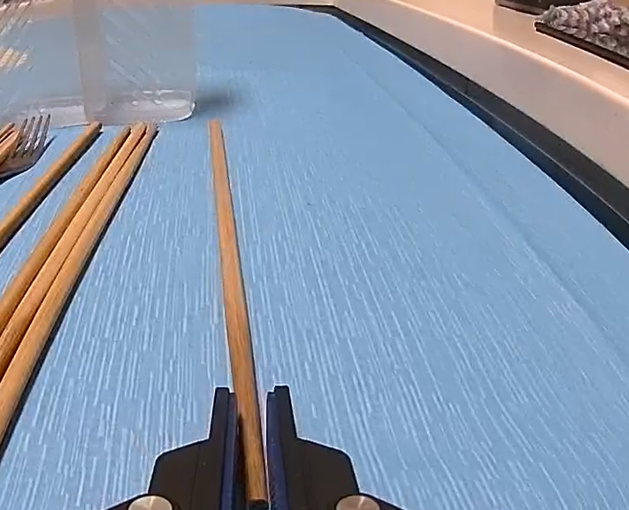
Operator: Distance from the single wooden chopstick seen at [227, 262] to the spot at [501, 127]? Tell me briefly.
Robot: Estimated: 241 millimetres.
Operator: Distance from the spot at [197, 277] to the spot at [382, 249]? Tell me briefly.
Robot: Estimated: 69 millimetres.
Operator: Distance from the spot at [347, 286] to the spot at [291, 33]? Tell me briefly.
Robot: Estimated: 480 millimetres.
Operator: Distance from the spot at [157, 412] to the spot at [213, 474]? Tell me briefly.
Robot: Estimated: 48 millimetres.
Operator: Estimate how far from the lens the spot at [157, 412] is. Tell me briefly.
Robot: Around 132 millimetres.
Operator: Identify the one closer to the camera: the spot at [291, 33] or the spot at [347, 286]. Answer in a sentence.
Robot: The spot at [347, 286] is in front.
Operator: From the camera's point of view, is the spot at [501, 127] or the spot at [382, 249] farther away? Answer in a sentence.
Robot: I think the spot at [501, 127].
